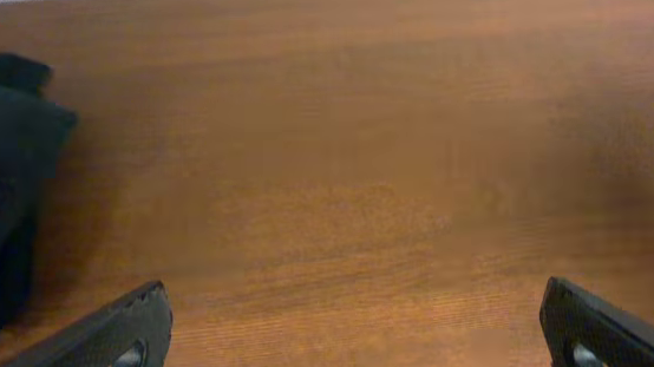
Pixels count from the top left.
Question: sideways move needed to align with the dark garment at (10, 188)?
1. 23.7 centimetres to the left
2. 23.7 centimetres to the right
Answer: 1.

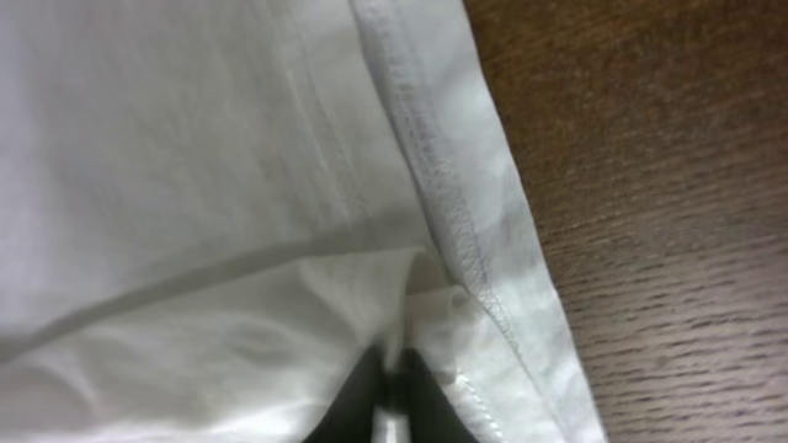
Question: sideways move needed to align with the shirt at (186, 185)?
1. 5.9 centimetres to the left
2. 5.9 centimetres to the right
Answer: 1.

